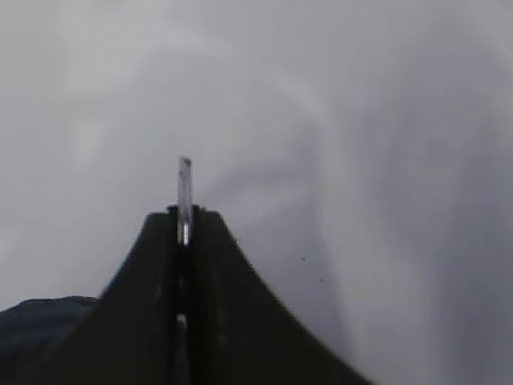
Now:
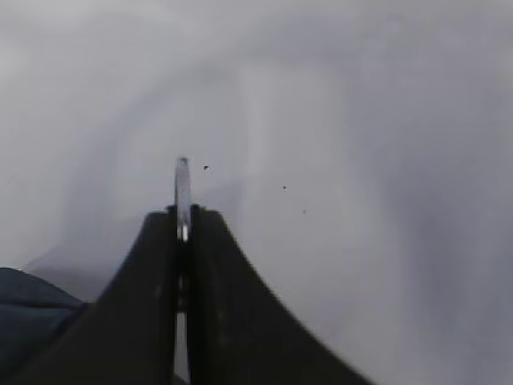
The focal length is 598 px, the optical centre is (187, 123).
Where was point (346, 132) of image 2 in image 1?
[373, 205]
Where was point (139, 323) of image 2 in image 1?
on the gripper
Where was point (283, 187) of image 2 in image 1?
[320, 253]
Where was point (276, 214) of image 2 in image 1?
[314, 277]
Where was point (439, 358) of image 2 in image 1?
out of view
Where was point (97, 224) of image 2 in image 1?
hidden
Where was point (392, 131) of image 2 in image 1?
[414, 204]
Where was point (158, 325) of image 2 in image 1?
on the gripper
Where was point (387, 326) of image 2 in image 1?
[416, 379]
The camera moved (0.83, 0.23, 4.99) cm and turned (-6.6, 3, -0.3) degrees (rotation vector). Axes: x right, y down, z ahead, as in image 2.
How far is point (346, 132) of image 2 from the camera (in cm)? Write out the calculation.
In image 1: (373, 205)
Lens distortion: small
Corrected for the turn = (373, 205) rotated by (6.6, -3, 0.3) degrees = (337, 136)
Disparity in x = 337 - 346 = -9 px, too small to triangulate
Estimated depth ≈ 27.1 cm
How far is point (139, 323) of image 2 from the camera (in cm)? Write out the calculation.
In image 1: it moves with the camera, so can't triangulate
Estimated depth ≈ 7.8 cm
